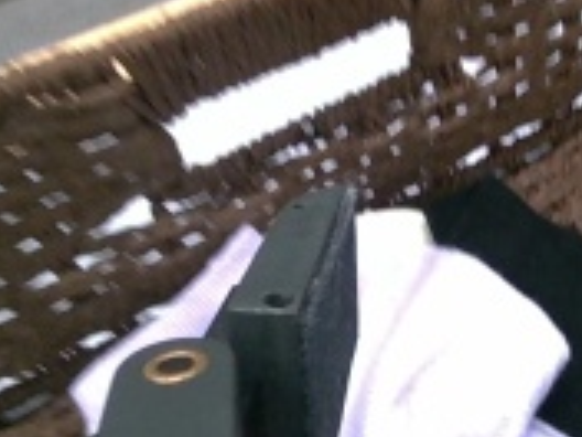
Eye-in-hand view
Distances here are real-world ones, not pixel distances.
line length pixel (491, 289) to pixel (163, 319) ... 0.096 m.
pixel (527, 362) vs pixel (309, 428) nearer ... Pixel (309, 428).
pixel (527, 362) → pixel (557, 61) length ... 0.125 m.
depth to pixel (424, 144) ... 0.242 m.
